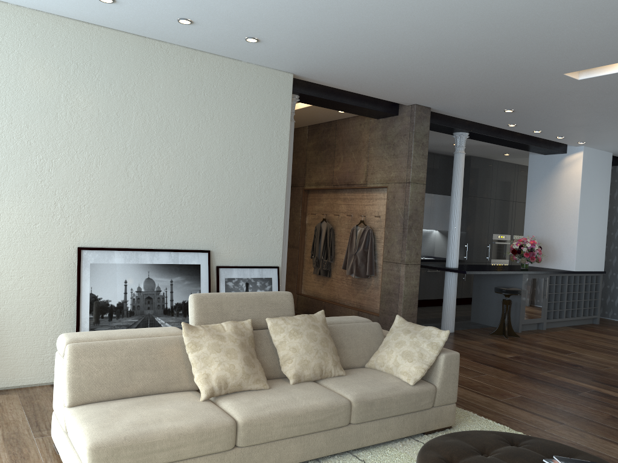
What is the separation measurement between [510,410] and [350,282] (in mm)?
3409

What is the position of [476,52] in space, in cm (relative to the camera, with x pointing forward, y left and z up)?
(456, -143, 152)

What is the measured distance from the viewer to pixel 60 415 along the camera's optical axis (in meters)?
3.04

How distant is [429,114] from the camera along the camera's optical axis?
22.0ft

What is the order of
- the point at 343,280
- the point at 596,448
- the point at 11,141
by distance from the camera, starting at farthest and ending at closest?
1. the point at 343,280
2. the point at 11,141
3. the point at 596,448

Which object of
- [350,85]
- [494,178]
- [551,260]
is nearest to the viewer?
[350,85]

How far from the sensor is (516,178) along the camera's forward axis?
11470mm

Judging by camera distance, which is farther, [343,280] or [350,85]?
[343,280]

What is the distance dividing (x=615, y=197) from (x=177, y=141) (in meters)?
8.68

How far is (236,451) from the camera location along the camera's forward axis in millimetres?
2902

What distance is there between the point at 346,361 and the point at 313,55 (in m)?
2.76

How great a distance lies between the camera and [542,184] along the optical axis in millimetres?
9326

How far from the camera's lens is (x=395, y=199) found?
6.79 metres

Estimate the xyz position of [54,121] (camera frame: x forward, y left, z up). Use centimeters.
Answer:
(431, 205, 89)

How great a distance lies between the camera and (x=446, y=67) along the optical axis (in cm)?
503

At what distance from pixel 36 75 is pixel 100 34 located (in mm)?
635

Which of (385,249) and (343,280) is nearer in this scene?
(385,249)

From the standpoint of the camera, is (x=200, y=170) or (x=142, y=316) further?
(x=200, y=170)

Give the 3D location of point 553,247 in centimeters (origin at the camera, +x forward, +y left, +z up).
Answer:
(911, -416, -27)

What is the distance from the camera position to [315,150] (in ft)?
27.2

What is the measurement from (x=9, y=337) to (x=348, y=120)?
512 cm

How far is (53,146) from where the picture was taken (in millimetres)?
4319

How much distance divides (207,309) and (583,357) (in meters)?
5.26
